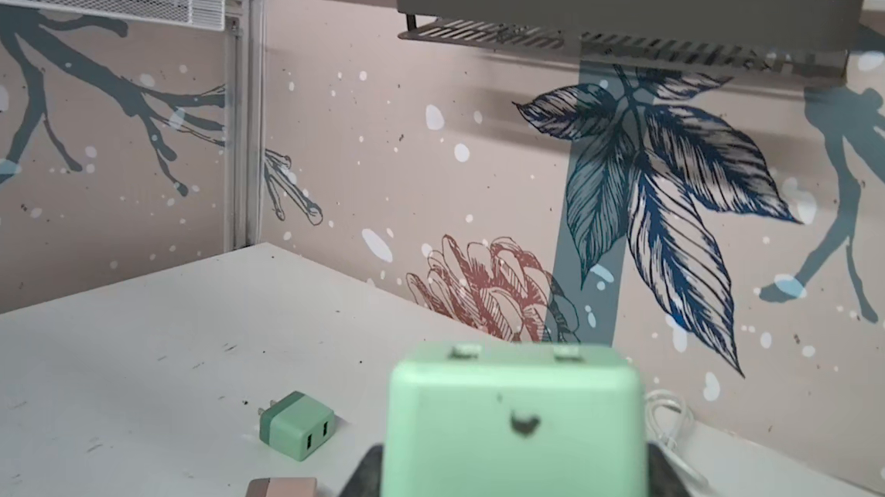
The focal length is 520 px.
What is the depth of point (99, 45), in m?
0.675
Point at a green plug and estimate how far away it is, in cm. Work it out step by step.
Pixel: (296, 423)
Edges: (267, 409), (324, 441)
Size in the image = √((324 - 267)² + (441 - 409)²) = 65 px
True size ≈ 5.4 cm
Depth = focal length × true size / size in the image = 520 × 5.4 / 65 = 43.2 cm
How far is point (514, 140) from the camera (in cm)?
65.9
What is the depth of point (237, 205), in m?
0.869
